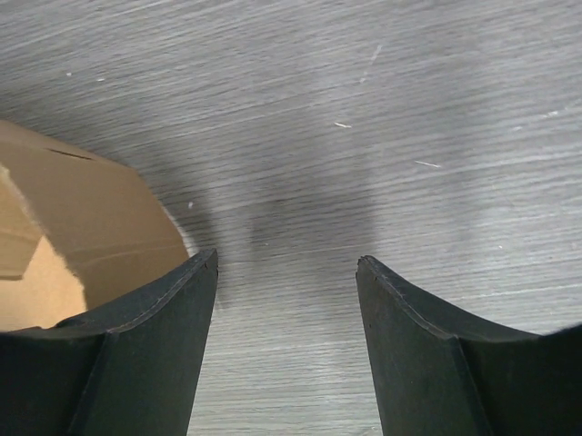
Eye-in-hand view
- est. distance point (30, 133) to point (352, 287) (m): 0.190
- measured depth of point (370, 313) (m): 0.123
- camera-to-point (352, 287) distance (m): 0.191
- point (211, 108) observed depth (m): 0.195
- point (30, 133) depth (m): 0.186
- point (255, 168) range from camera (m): 0.194
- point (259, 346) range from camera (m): 0.205
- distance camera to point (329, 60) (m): 0.181
